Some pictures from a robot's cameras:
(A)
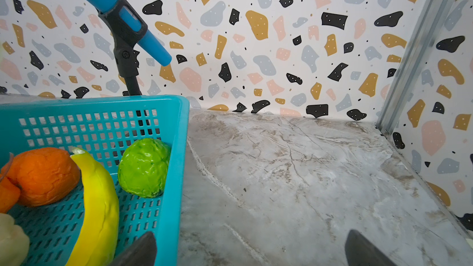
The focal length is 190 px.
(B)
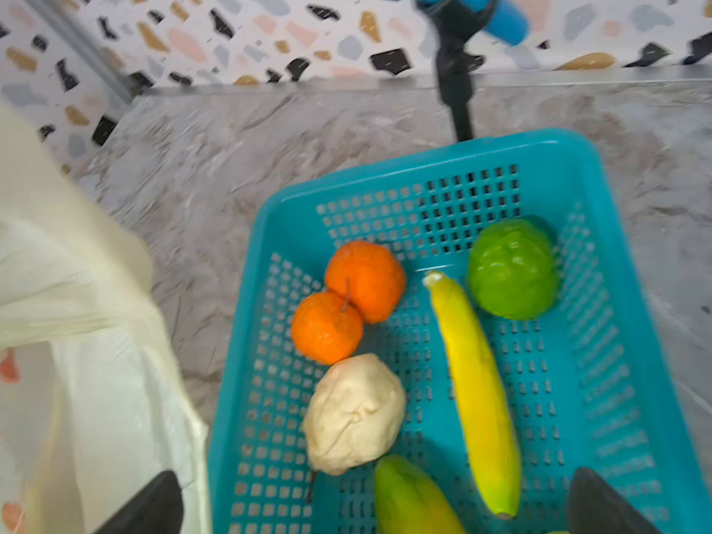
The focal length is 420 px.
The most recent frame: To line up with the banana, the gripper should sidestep right.
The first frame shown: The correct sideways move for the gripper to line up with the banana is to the left.
